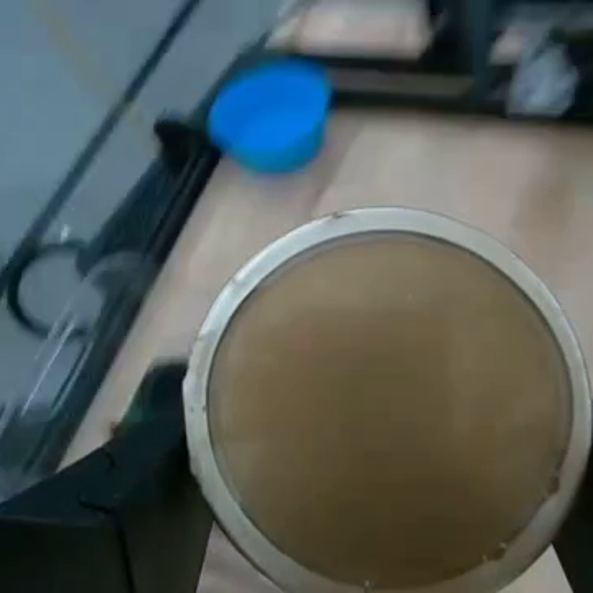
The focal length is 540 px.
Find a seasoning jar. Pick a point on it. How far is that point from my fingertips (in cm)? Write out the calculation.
Where the fingertips would meet: at (365, 395), depth ≈ 11.0 cm
Seasoning jar: at (392, 396), depth ≈ 7.9 cm
Ahead = object depth - fingertip depth = 7.9 - 11.0 = -3.1 cm
Right of the fingertips ≈ 0.1 cm
Down from the fingertips ≈ -0.5 cm
Total distance = sqrt(ahead^2 + right^2 + down^2) = sqrt((-3.1)^2 + 0.1^2 + (-0.5)^2) = 3.1 cm
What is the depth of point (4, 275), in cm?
172.3
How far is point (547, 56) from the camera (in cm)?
51.0
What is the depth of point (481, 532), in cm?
7.3
